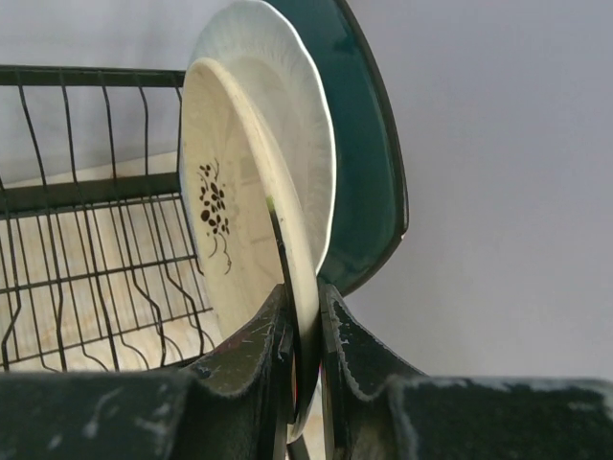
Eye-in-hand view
Relative to the camera, is the spot at [375, 32] nearer than the spot at [117, 301]? (yes/no)
yes
Could you estimate how far the spot at [375, 95] is from the camera (millimeters)? Roughly is fine.
about 181 mm
How far away does the spot at [97, 256] sit from the point where this was shot (millimeters)? Roughly is fine.
about 458 mm
Please estimate how far the spot at [375, 95] lies from the spot at [138, 38]. Measure in millimeters. Roughly is fine.
about 284 mm
What is the depth value of the spot at [211, 87] (millimeters)? Roughly is fine.
about 166 mm
